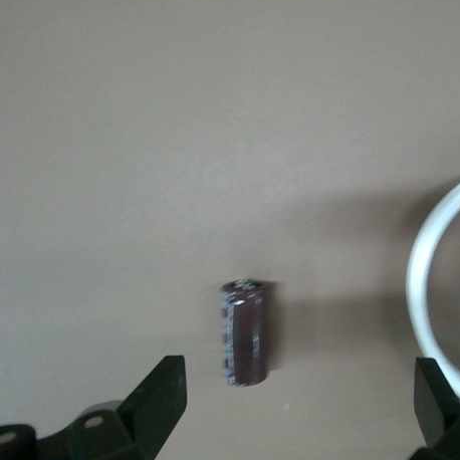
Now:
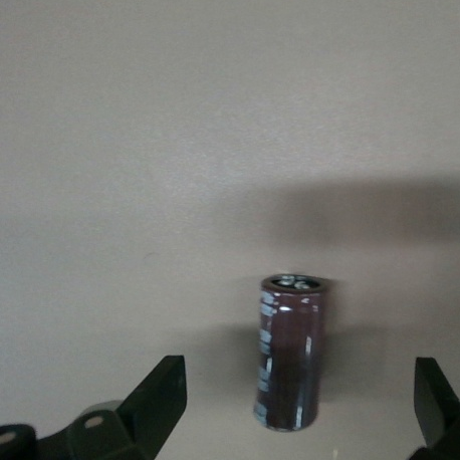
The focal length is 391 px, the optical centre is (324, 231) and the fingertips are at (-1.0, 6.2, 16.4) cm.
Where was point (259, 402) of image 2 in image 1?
[224, 367]
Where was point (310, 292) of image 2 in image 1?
[256, 290]
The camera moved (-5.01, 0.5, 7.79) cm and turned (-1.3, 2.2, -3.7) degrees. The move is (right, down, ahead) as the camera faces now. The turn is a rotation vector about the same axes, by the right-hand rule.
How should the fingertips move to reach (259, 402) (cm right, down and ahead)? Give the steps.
In image 1: (224, 367)
Lens distortion: small
Without the rotation = (224, 367) rotated by (1.3, -2.2, 3.7) degrees = (200, 351)
Disparity in x = 200 - 259 = -59 px
Pixels from centre = 200 - 324 = -124 px
Depth = (focal length * move right - pixels from centre * move ahead) / disparity = (391 * (-5.01) - (-124) * 7.79) / (-59) = (-1958.91 - (-965.96)) / (-59) = -992.95 / (-59) = 16.8 cm
Right of the camera = (x - centre x) * depth / focal length = (259 - 324) * 16.8 / 391 = -2.8 cm
Down from the camera = (y - centre y) * depth / focal length = (402 - 231) * 16.8 / 391 = 7.3 cm
Offset = (right, down, depth) - fingertips = (-2.8, 7.3, 16.8) - (-1.0, 6.2, 16.4) = (-1.8, 1.1, 0.4) cm
Between the fingers? maybe
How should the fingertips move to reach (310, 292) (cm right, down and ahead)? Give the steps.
In image 1: (256, 290)
Lens distortion: small
Without the rotation = (256, 290) rotated by (1.3, -2.2, 3.7) degrees = (237, 276)
Disparity in x = 237 - 310 = -73 px
Pixels from centre = 237 - 324 = -87 px
Depth = (focal length * move right - pixels from centre * move ahead) / disparity = (391 * (-5.01) - (-87) * 7.79) / (-73) = (-1958.91 - (-677.73)) / (-73) = -1281.18 / (-73) = 17.6 cm
Right of the camera = (x - centre x) * depth / focal length = (310 - 324) * 17.6 / 391 = -0.6 cm
Down from the camera = (y - centre y) * depth / focal length = (292 - 231) * 17.6 / 391 = 2.7 cm
Offset = (right, down, depth) - fingertips = (-0.6, 2.7, 17.6) - (-1.0, 6.2, 16.4) = (0.4, -3.5, 1.2) cm
Between the fingers? no
